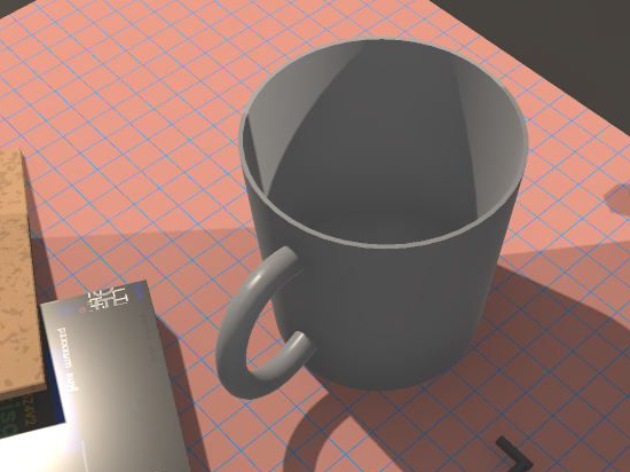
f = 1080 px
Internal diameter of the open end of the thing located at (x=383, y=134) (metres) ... 0.092
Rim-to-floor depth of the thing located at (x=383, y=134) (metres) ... 0.088
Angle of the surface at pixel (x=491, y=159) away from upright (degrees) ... 4
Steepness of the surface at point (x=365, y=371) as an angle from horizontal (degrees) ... 86
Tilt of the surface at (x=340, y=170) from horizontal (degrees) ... 86
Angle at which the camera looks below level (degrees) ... 52
